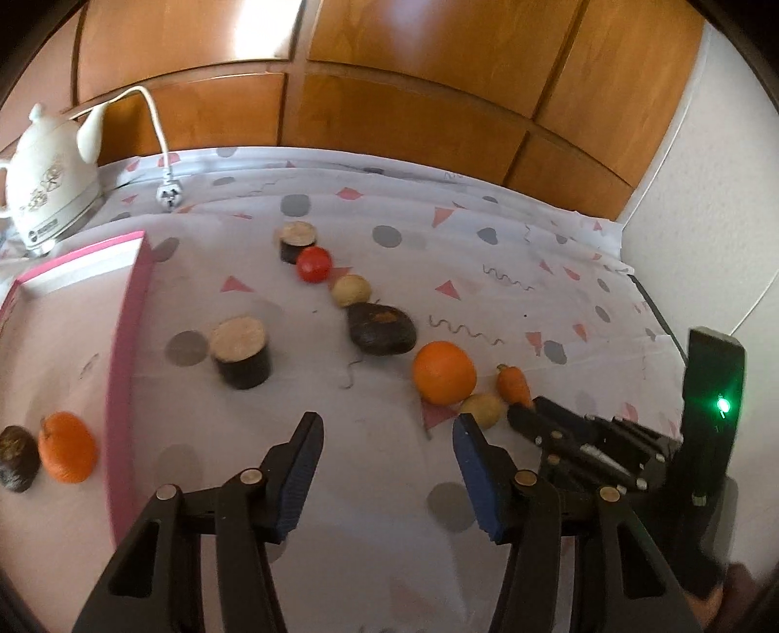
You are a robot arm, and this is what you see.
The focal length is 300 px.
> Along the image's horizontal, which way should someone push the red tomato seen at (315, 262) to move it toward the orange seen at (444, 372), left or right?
right
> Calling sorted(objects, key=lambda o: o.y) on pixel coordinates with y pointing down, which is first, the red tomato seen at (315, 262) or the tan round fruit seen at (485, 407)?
the red tomato
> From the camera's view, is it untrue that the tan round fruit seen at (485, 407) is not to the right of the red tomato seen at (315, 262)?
yes
